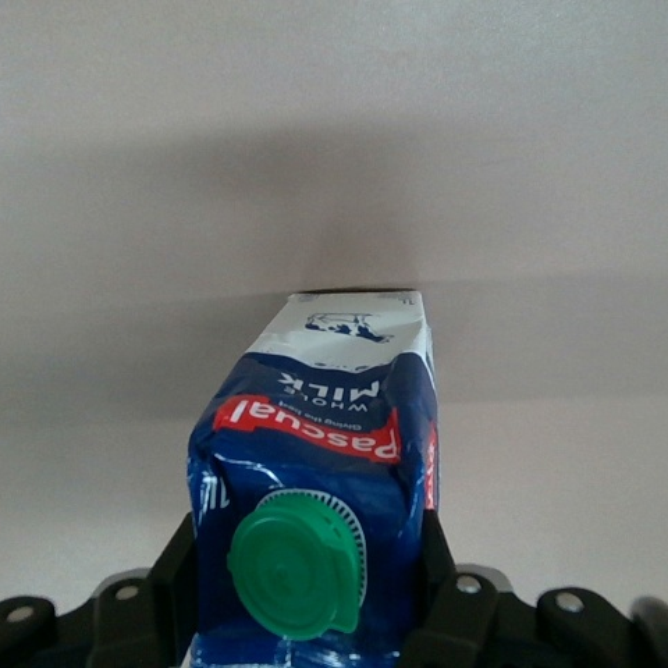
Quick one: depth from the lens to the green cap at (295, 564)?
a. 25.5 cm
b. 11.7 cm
b
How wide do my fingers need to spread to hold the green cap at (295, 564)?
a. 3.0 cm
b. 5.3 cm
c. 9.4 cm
a
